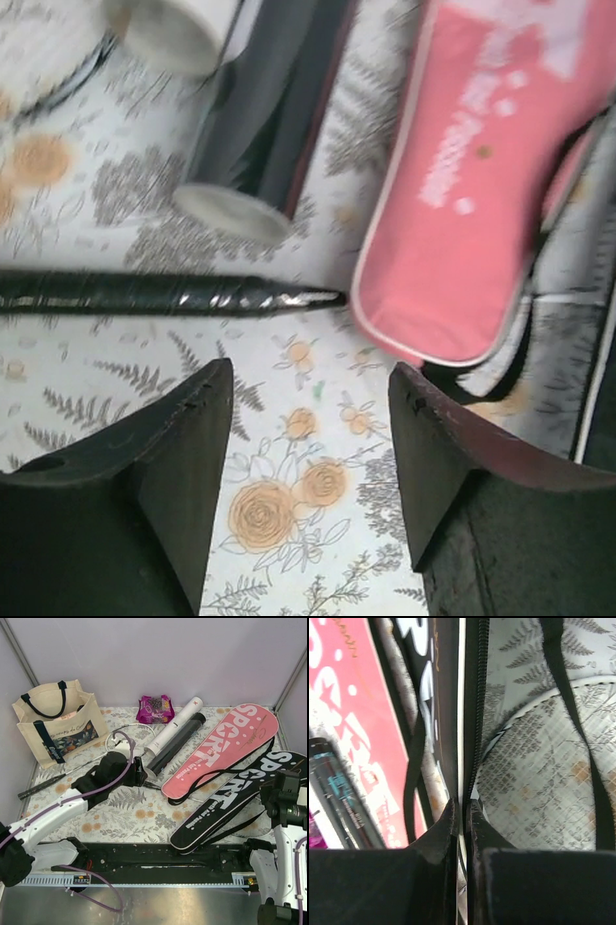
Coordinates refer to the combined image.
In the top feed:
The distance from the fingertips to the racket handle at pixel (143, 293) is 0.16 m.
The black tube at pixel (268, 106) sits 0.17 m from the gripper's fingertips.
